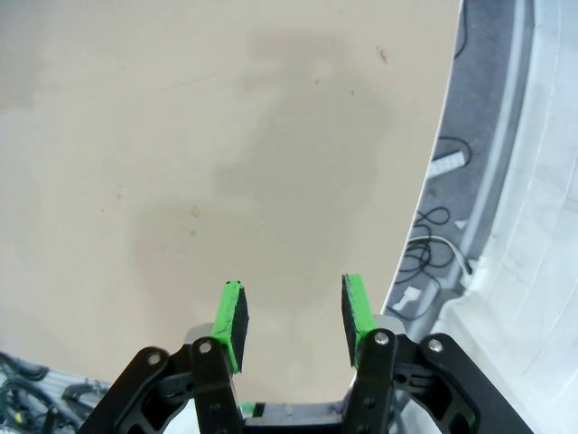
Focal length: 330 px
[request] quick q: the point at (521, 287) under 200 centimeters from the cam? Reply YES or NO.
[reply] YES
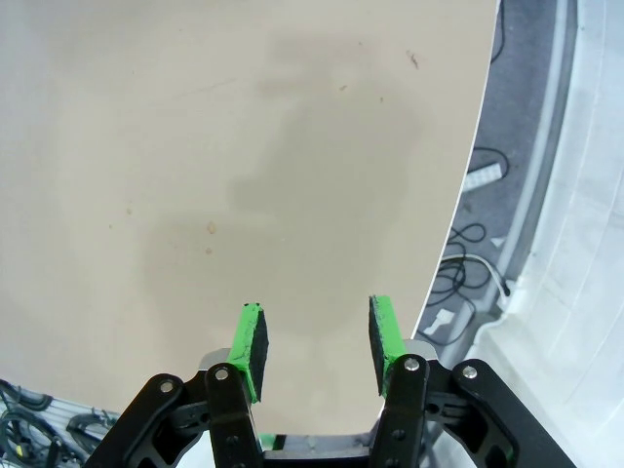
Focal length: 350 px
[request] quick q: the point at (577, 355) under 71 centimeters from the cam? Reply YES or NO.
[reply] NO
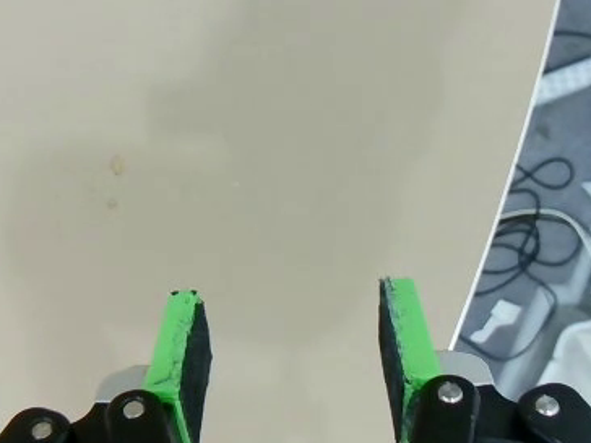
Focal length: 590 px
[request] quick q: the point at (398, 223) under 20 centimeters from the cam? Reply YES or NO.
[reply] NO
